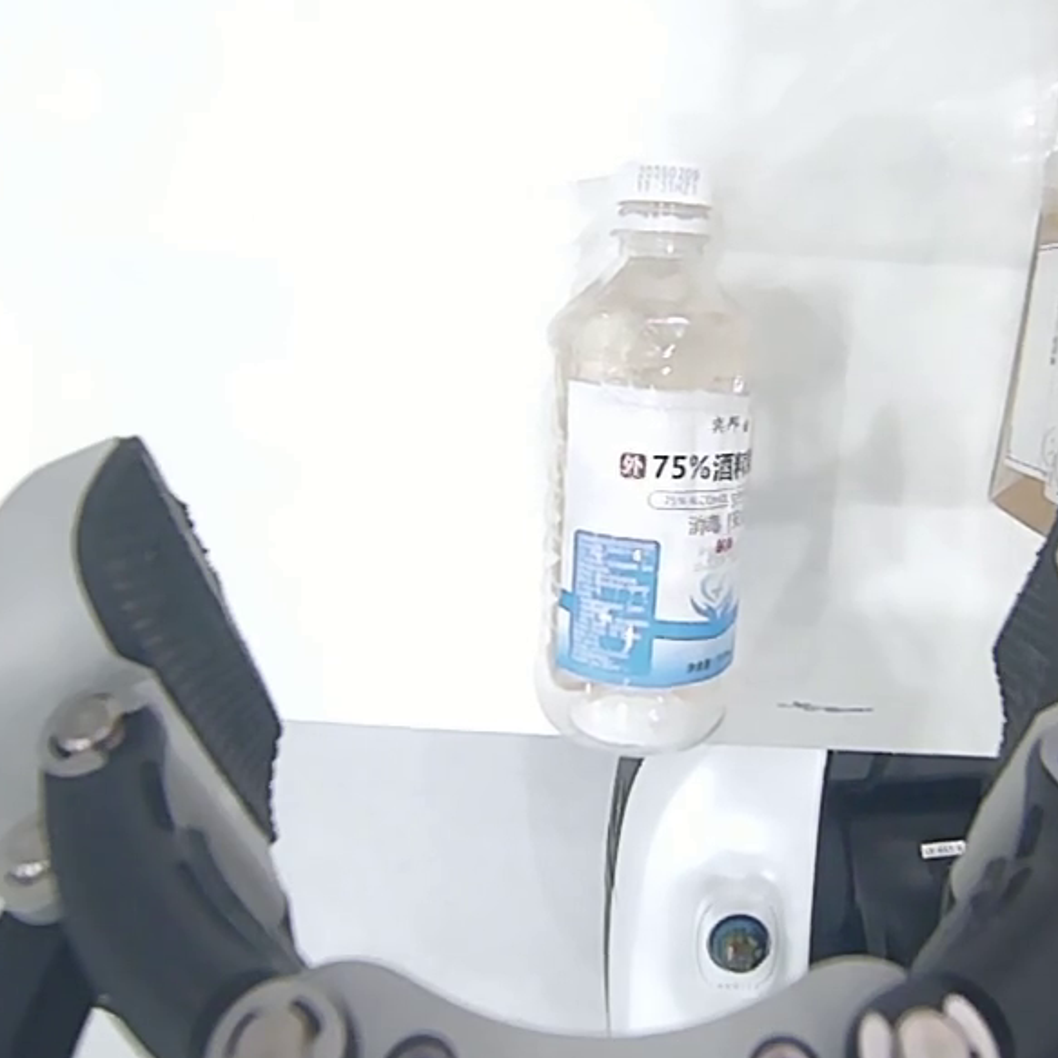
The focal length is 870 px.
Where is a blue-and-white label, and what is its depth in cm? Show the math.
Pixel: (654, 470)
Edge pixels: (641, 687), (662, 392)
Apparent size = sqrt((662 - 641)^2 + (687 - 392)^2) = 296 px
Physical size ≈ 8.9 cm
Distance = focal length * physical size / apparent size = 870 * 8.9 / 296 = 26.2 cm
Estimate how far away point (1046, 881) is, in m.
0.074
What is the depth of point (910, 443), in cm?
31.4
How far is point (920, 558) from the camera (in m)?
0.324
